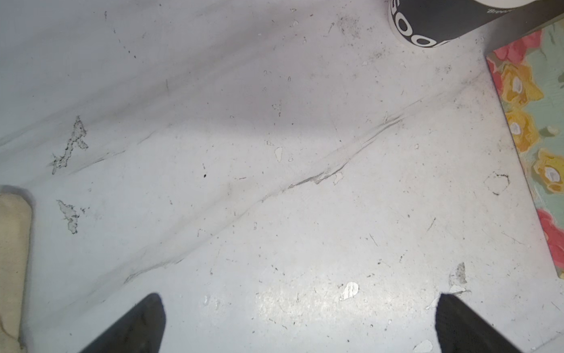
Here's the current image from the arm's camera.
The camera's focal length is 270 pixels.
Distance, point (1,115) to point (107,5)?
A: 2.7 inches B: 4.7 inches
B
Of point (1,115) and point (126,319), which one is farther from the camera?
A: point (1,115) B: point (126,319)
A
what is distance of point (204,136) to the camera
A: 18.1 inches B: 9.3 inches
B
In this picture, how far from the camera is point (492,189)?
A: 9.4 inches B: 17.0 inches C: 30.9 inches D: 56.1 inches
A
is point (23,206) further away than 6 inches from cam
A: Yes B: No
A
